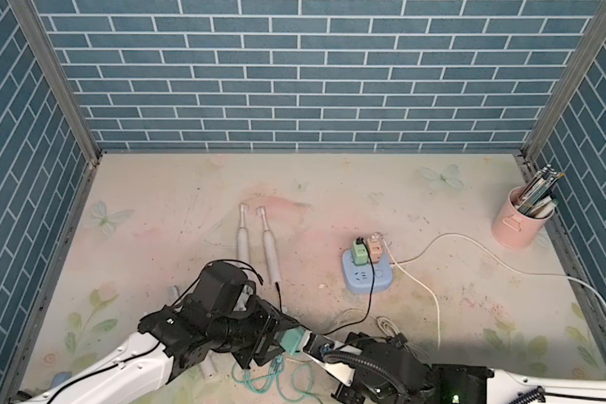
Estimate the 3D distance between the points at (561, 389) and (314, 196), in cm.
71.7
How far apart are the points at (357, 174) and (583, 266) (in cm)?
57.0
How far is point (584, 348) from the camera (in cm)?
90.3
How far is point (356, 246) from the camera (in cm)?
96.3
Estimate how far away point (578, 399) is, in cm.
49.0
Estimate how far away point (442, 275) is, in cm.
100.5
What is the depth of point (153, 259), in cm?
102.2
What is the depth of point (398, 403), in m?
0.572
